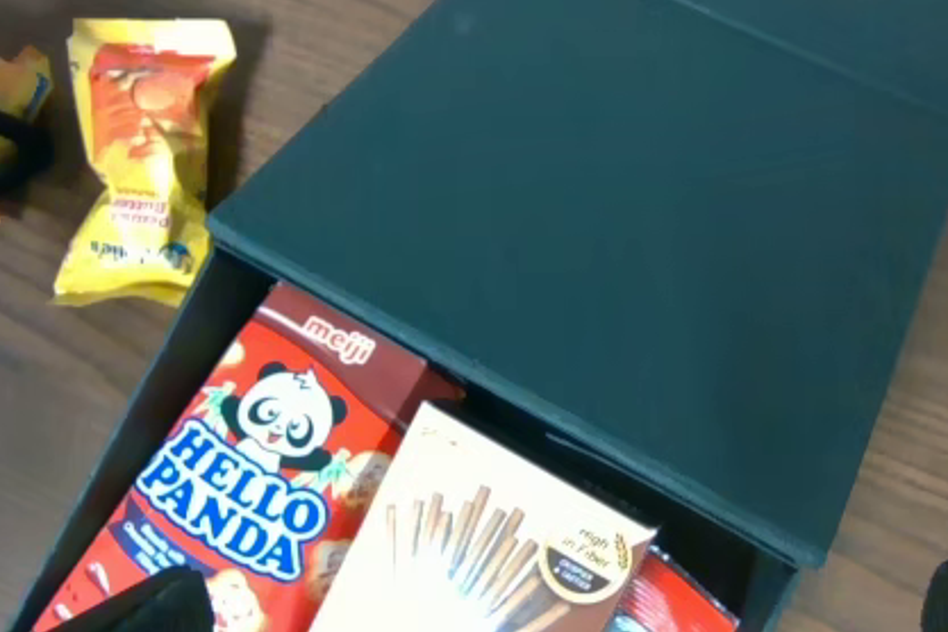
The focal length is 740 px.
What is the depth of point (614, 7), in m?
0.285
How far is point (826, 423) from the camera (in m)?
0.205
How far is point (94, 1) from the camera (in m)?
0.329
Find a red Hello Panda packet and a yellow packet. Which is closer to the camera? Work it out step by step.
Red Hello Panda packet: pixel (242, 505), depth ≈ 21.7 cm
Yellow packet: pixel (146, 67), depth ≈ 29.0 cm
Depths: 21.7 < 29.0
Closer: red Hello Panda packet
